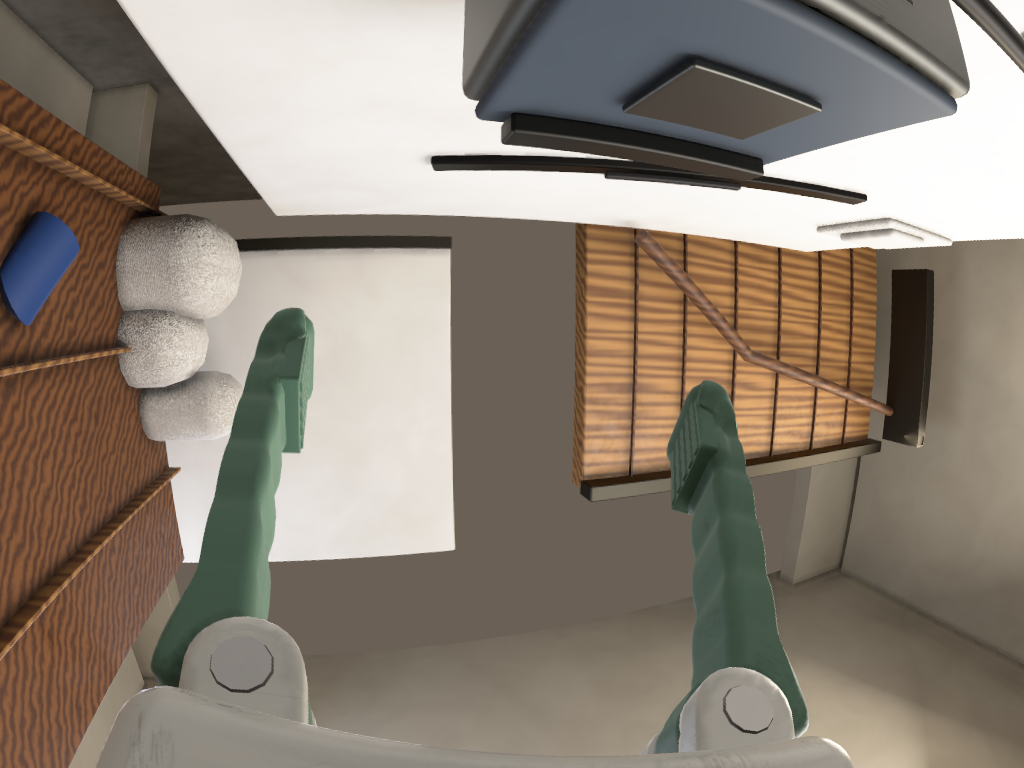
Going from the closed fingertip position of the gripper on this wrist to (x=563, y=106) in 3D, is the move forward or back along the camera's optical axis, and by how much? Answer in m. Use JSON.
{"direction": "forward", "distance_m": 0.134}

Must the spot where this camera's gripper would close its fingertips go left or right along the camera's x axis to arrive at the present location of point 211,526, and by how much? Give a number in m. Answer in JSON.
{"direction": "left", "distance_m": 0.050}

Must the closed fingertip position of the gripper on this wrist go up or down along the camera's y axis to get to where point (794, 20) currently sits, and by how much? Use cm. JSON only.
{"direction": "up", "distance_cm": 16.3}

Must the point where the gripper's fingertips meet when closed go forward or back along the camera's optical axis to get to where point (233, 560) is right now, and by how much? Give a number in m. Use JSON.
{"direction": "back", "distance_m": 0.098}

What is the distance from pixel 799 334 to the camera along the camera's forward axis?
2.155 metres

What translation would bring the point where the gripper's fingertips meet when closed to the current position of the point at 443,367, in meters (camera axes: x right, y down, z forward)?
(-0.224, -0.055, 1.585)

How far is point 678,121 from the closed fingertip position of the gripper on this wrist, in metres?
0.242

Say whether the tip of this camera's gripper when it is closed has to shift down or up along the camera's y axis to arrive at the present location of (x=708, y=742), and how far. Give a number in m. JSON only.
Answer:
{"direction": "down", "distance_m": 0.052}

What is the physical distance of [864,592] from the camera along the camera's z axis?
2.639 metres

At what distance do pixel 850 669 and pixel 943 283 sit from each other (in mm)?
2088

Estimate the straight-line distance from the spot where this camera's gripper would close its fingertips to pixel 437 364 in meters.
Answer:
1.598

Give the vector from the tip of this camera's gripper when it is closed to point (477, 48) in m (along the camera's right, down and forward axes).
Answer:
(-0.017, -0.207, 0.105)

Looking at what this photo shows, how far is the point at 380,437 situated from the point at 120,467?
0.872 meters

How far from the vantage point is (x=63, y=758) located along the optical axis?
1.644ft

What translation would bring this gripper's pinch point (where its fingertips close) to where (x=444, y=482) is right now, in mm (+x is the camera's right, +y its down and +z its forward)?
(-230, 341, 1635)

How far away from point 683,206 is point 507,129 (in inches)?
42.61

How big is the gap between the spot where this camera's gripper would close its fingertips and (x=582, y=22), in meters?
0.172

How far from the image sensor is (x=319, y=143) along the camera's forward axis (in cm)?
77.5

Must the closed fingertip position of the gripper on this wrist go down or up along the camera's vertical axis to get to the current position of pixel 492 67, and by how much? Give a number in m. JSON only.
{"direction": "up", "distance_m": 0.191}

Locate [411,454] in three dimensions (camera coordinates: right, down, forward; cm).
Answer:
(-34.0, 23.9, 176.6)
